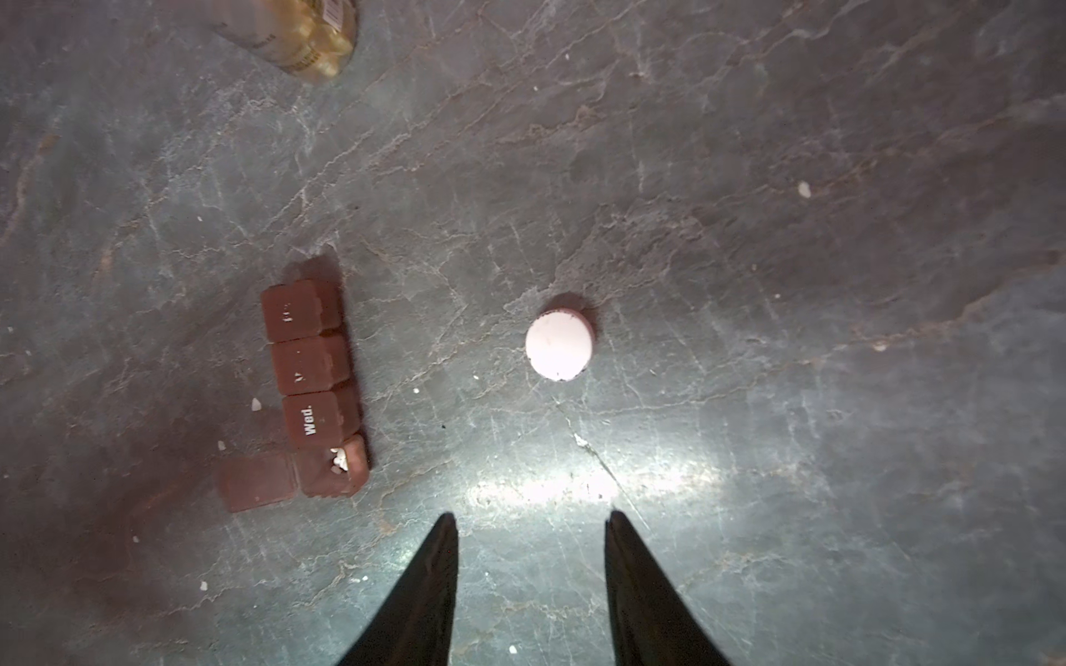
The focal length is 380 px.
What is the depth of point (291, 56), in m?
0.183
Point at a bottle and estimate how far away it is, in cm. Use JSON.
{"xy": [297, 33], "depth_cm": 17.5}
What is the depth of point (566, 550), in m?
0.197
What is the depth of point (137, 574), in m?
0.314
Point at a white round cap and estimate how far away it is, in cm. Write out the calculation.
Position in the image: (560, 331)
Endpoints: (526, 344), (592, 344)
Span in the image = 592 - 526 = 66 px
Physical span ~ 3.1 cm
Depth = focal length * physical span / span in the image = 380 * 3.1 / 66 = 17.8 cm
